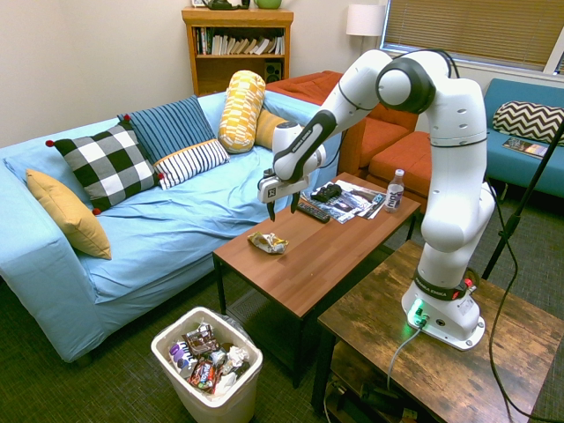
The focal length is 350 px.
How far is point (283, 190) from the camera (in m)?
1.175
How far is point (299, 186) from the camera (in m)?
1.210
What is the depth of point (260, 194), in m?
1.141
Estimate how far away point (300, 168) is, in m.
0.958
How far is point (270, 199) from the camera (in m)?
1.162
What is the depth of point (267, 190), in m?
1.132
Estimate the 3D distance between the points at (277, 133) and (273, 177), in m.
0.151
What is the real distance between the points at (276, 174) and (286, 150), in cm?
8.3
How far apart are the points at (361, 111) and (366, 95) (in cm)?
4.6
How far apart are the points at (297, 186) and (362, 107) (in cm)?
43.0
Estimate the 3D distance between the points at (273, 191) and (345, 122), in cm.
37.3
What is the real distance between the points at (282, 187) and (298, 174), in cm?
20.5
